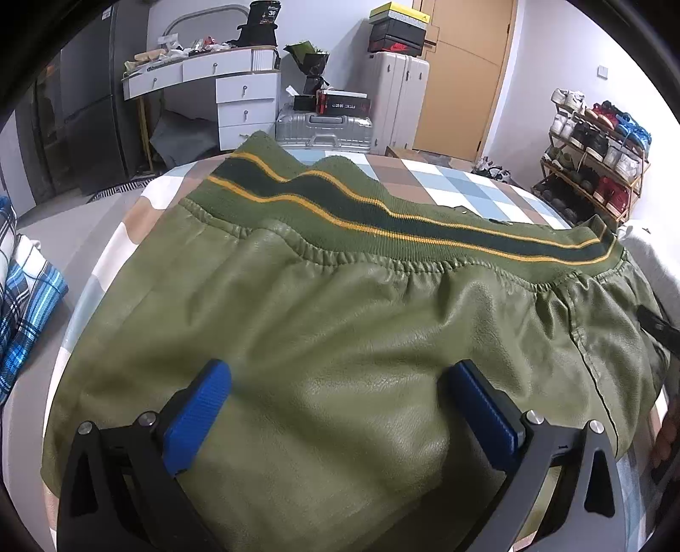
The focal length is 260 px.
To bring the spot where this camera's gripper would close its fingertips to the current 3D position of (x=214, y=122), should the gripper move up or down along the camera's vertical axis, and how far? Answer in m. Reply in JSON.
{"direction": "up", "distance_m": 1.092}

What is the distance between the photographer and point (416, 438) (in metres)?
0.09

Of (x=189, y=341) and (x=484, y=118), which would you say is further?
(x=484, y=118)

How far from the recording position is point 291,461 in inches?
3.17

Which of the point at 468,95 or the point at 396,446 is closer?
the point at 396,446

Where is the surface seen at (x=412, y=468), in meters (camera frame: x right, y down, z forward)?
(0.027, 0.067, 0.079)

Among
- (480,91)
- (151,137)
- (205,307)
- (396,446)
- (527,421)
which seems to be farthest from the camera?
(480,91)

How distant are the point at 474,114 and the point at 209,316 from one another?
2.41 m

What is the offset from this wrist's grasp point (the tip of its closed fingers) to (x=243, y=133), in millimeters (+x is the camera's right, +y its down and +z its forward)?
(-550, -928, 1094)

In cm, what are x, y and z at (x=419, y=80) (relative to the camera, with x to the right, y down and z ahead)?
(43.4, -116.5, 106.2)

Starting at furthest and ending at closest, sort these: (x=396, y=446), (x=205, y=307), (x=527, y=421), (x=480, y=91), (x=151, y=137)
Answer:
(x=480, y=91), (x=151, y=137), (x=205, y=307), (x=396, y=446), (x=527, y=421)

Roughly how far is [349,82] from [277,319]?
6.289 feet

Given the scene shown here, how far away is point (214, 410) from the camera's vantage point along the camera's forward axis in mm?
84

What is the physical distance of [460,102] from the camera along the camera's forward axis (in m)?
1.54

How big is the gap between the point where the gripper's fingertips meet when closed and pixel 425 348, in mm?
43

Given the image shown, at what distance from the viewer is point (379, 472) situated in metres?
0.08

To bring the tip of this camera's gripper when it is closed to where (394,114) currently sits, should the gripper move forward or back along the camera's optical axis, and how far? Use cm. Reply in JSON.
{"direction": "forward", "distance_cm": 109.9}

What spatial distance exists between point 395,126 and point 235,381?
1.59 m

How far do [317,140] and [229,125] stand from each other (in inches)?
21.48

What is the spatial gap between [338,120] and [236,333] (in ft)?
4.19

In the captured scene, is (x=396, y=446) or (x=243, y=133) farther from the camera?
(x=243, y=133)

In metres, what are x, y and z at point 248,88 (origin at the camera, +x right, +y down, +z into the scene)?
(-0.486, -1.071, 1.019)

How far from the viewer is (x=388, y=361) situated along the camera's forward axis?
10.9cm

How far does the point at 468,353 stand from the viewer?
0.383 ft

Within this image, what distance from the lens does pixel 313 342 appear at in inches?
4.43

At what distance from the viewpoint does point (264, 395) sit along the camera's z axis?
96 mm

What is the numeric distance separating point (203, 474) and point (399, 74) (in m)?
1.60
